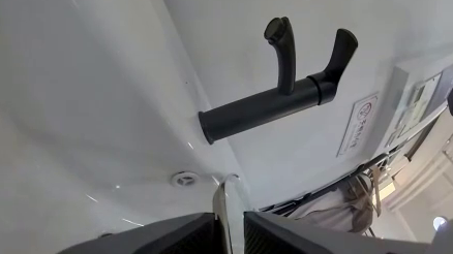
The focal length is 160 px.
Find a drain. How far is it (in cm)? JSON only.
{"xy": [182, 180], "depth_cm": 16.1}
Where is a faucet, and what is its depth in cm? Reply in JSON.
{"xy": [293, 95], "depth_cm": 18.3}
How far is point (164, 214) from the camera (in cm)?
19.3
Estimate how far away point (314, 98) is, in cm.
18.6
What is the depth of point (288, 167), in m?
0.472
